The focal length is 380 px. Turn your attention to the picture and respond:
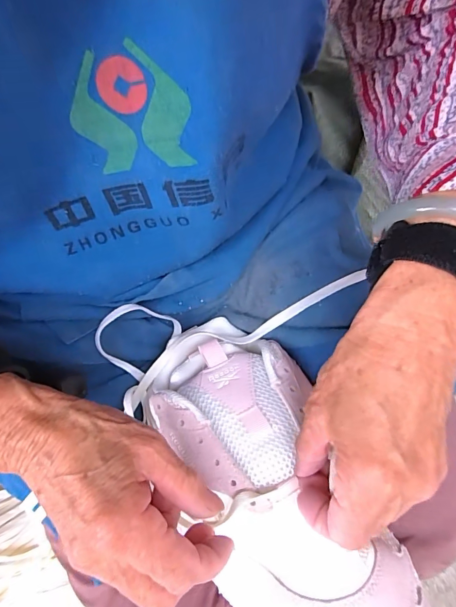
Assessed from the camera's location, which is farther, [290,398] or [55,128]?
[290,398]

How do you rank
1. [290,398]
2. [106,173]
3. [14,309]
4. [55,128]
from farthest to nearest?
[14,309] → [290,398] → [106,173] → [55,128]

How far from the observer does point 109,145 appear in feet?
0.729

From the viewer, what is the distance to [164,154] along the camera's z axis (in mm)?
222

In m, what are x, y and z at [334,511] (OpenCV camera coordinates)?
(0.052, 0.103, 0.177)

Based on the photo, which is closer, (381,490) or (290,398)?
(381,490)

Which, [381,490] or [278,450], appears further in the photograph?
[278,450]

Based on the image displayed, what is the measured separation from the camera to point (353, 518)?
0.168 m

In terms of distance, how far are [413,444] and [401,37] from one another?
243 mm

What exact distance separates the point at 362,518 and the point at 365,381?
0.063 m

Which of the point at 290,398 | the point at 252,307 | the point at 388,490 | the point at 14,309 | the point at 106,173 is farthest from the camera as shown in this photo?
the point at 252,307

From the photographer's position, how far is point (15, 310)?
0.288 metres

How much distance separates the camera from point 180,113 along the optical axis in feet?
0.668

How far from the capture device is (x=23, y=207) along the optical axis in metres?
0.232

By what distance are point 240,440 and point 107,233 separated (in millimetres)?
169

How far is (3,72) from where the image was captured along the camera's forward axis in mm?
173

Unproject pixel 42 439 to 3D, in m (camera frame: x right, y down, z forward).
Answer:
(-0.092, 0.068, 0.177)

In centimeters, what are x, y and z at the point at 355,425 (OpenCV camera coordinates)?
(5.9, 5.8, 17.2)

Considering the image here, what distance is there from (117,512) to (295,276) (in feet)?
0.729

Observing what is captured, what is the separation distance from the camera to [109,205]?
253mm

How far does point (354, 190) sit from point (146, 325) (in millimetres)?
237

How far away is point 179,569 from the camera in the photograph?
16.0 centimetres

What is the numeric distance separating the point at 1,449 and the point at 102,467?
5.7cm
